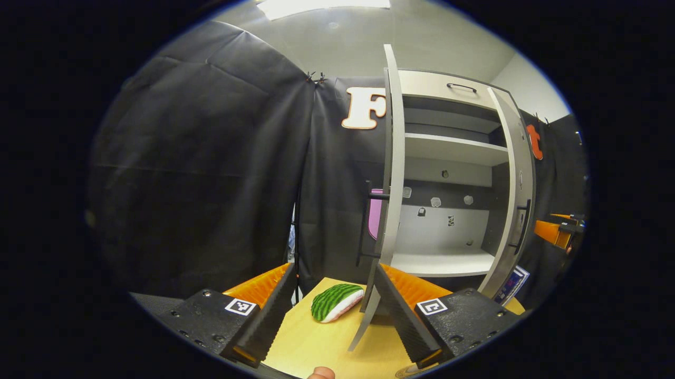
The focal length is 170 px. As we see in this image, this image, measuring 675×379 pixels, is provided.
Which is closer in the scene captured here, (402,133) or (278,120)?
(402,133)

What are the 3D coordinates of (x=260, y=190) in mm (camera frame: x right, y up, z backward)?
(-256, 3, -529)

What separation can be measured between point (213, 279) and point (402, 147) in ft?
1.939

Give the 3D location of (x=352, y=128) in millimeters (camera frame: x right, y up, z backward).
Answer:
(76, 350, -768)

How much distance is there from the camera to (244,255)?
0.464m

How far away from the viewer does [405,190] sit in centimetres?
64.3

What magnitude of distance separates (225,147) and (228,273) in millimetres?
437

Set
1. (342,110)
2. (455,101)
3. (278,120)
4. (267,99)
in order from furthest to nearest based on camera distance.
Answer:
(342,110)
(278,120)
(267,99)
(455,101)

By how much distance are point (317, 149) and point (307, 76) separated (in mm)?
505

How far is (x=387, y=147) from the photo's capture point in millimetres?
403

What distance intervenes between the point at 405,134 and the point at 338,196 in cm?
47.1

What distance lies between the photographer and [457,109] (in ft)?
1.308

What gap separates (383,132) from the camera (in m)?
0.720

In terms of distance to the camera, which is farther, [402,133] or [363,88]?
[363,88]

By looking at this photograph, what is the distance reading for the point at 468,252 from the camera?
491mm

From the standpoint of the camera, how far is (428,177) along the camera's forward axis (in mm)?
611

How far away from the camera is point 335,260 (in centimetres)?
82.1
